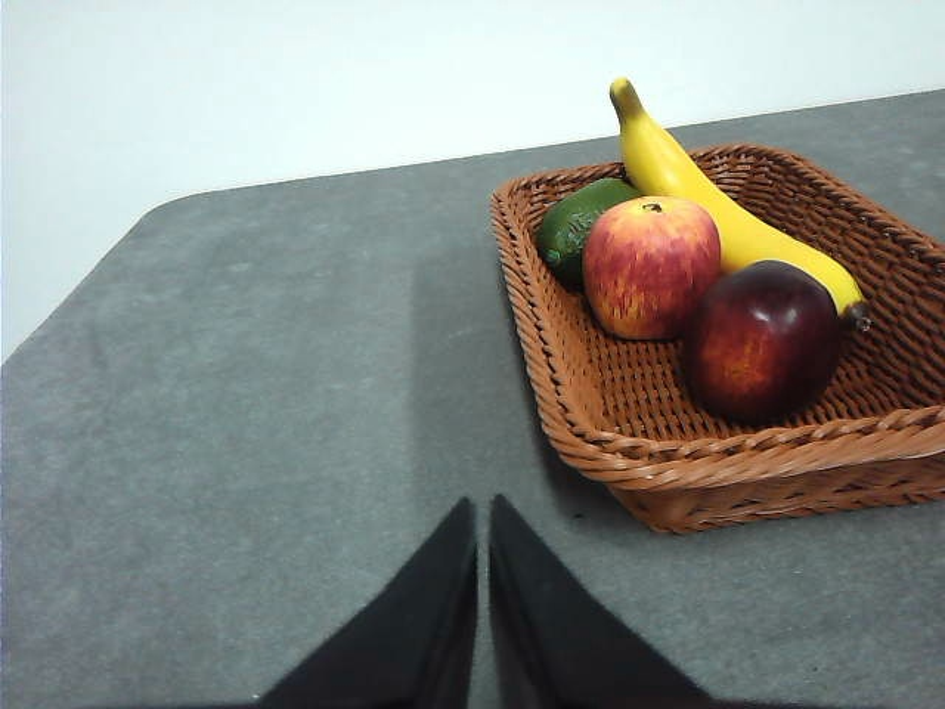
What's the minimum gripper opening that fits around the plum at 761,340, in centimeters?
Roughly 5.9 cm
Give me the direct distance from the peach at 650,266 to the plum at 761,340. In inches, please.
Roughly 2.9 in
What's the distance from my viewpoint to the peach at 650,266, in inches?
Roughly 12.6 in
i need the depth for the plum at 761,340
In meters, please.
Roughly 0.265 m
